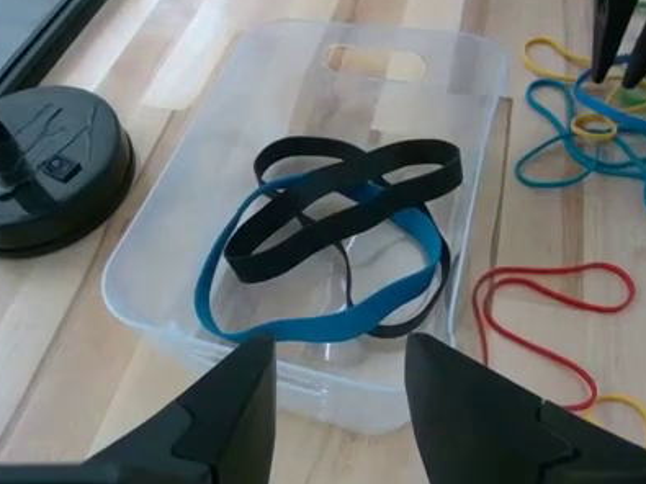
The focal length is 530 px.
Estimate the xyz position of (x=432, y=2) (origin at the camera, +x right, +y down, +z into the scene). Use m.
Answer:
(0.086, -0.190, 0.433)

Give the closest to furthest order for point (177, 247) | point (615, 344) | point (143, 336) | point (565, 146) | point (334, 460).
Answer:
point (334, 460), point (615, 344), point (143, 336), point (177, 247), point (565, 146)

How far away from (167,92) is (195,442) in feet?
1.239

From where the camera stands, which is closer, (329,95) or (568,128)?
(568,128)

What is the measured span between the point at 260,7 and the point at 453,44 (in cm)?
16.6

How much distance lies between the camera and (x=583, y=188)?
0.314m

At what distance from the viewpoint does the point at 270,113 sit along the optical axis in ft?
1.227

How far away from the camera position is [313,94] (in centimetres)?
38.3

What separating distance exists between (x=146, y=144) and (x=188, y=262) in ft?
0.364

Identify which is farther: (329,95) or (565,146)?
(329,95)

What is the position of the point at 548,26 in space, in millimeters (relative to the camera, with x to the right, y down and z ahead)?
(165, -157, 402)

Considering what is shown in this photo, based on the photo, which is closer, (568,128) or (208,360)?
(208,360)

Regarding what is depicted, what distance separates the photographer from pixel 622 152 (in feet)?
1.073

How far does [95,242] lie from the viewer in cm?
31.9

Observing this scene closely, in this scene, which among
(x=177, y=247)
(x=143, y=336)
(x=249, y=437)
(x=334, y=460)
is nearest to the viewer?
(x=249, y=437)

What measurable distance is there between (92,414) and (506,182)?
0.263m

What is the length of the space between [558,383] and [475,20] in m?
0.287

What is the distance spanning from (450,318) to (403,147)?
0.349 ft

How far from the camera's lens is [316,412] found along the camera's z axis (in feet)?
0.808

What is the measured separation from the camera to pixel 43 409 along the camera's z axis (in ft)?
0.850

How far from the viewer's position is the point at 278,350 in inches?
10.53

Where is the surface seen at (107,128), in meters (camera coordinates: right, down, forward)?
(-0.139, -0.073, 0.335)

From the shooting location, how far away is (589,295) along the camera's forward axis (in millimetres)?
275
